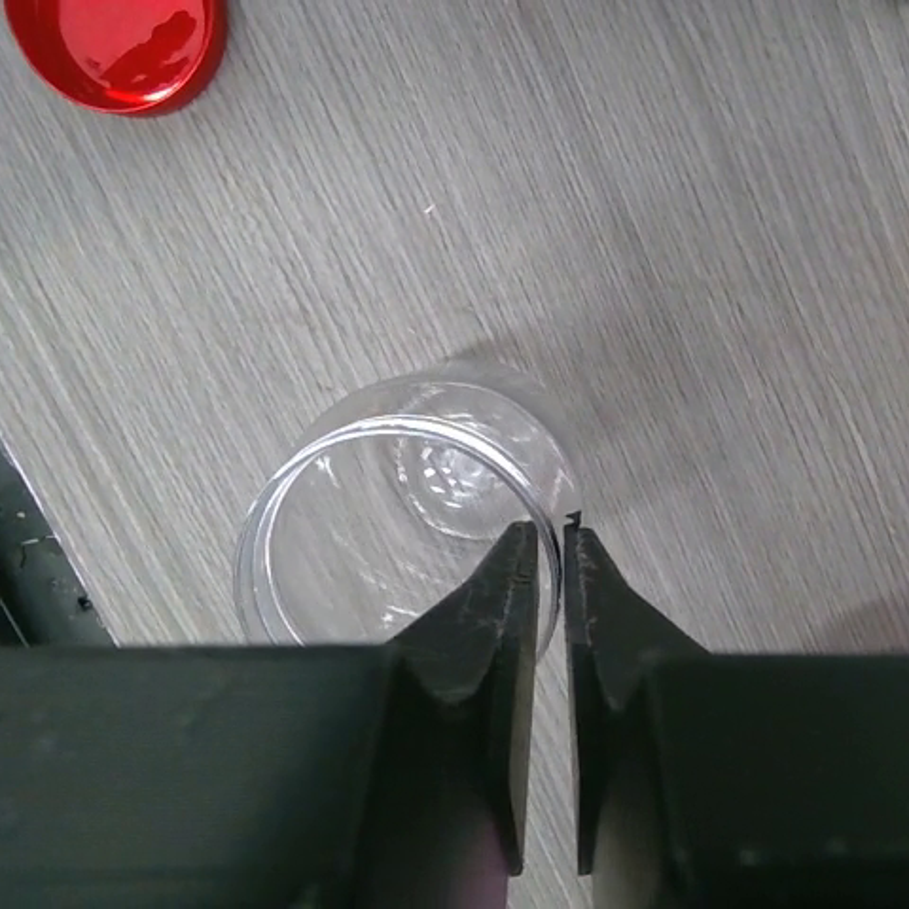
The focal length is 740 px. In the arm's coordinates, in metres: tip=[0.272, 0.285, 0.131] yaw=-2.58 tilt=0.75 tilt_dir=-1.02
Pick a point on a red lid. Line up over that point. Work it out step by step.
Red lid: at (112, 55)
Going straight down, the gripper lands at: (549, 543)
Offset right in the image ≈ -0.143 m
Offset up in the image ≈ 0.133 m
Image right, in the arm's axes = (cos(yaw), sin(yaw)) = (cos(-2.58), sin(-2.58)) = (-0.846, -0.533)
Image up, in the arm's axes = (-sin(yaw), cos(yaw)) = (0.533, -0.846)
Move = offset right × image right + offset up × image up = -0.143 × (-0.846, -0.533) + 0.133 × (0.533, -0.846) = (0.192, -0.036) m
New position = tip + move = (0.272, 0.285) + (0.192, -0.036) = (0.464, 0.249) m
Length of the move = √(0.192² + (-0.036)²) = 0.195 m
Lined up before the move (within 0.02 m)? 0.195 ≥ 0.02, so no
